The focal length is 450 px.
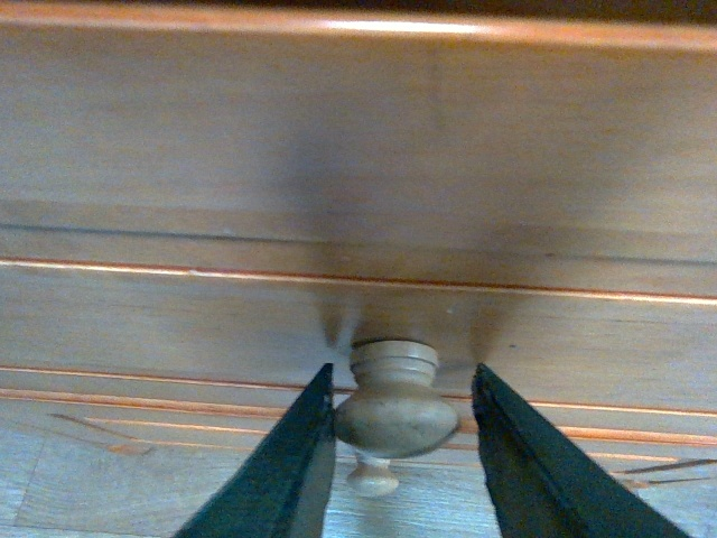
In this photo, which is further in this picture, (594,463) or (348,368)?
(348,368)

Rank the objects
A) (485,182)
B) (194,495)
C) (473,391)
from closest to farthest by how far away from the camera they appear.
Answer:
(485,182), (473,391), (194,495)

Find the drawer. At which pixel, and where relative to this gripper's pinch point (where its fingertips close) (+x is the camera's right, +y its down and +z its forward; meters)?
[336,302], offset (-0.012, -0.018, -0.023)

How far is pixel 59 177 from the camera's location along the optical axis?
0.198 ft

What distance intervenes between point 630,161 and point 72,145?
0.228 ft

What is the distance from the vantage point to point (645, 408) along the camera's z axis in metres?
0.117

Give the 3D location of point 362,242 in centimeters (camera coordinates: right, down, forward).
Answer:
(0.0, -0.4, 6.3)

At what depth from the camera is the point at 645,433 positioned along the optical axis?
0.142m

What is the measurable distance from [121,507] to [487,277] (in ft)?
1.401

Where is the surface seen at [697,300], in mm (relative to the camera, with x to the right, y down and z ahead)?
(52, 4, 68)

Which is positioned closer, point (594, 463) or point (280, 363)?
point (594, 463)

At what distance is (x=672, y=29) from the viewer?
0.041 meters

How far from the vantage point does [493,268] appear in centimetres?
6.5

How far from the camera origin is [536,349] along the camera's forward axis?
0.291ft

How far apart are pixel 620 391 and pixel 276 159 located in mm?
99

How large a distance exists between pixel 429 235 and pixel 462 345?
0.037 meters

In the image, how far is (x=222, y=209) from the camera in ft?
0.199

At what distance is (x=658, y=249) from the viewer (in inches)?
2.37
